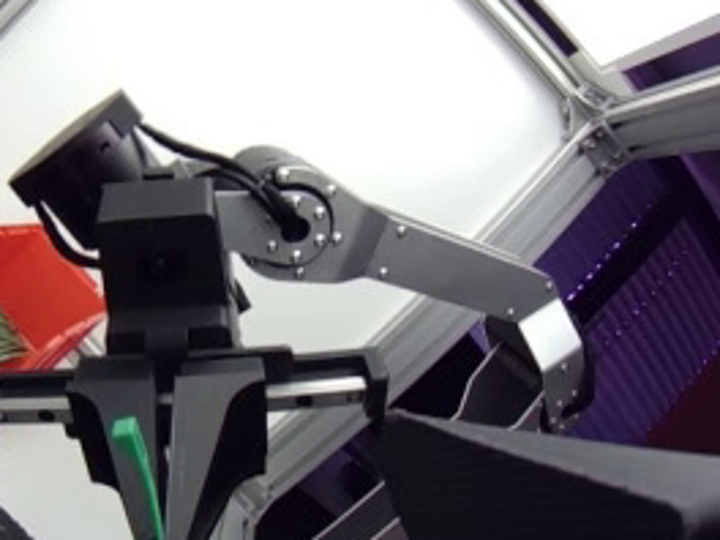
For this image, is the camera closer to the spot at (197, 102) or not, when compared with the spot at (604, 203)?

yes

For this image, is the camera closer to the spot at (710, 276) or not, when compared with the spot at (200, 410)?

no

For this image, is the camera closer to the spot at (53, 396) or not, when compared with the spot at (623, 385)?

yes

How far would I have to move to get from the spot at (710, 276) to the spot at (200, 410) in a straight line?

3.12 m

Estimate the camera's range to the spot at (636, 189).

2.79 m

